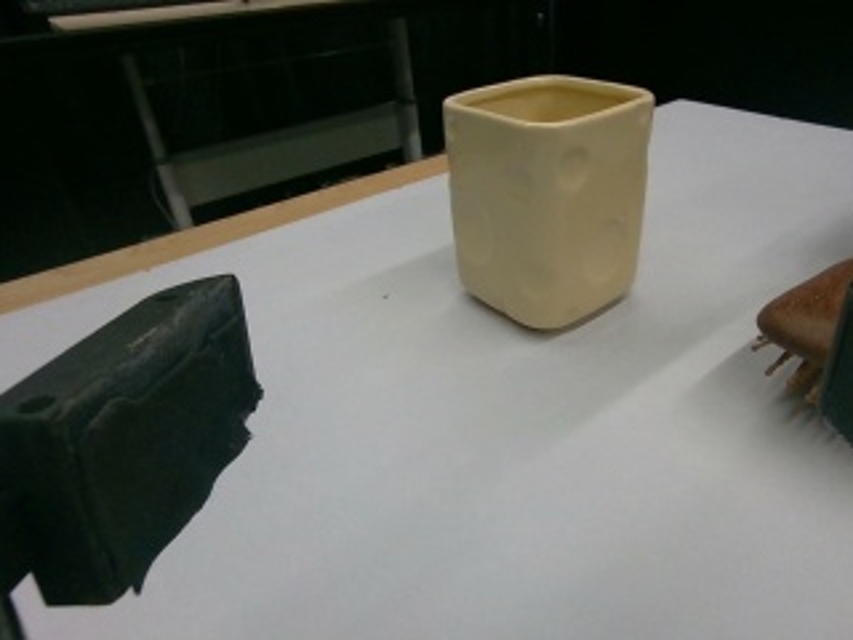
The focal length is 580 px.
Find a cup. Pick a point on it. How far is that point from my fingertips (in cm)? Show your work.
Where the fingertips would meet: at (547, 330), depth ≈ 11.2 cm
Cup: at (545, 132), depth ≈ 23.9 cm
Forward = object depth - fingertip depth = 23.9 - 11.2 = 12.7 cm
Right of the fingertips ≈ 1.0 cm
Down from the fingertips ≈ -8.0 cm
Straight-line distance = √(forward² + right² + down²) = √(12.7² + 1.0² + (-8.0)²) = 15.0 cm
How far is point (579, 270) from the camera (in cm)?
28.2
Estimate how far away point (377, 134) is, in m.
1.82
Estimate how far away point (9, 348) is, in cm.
31.3
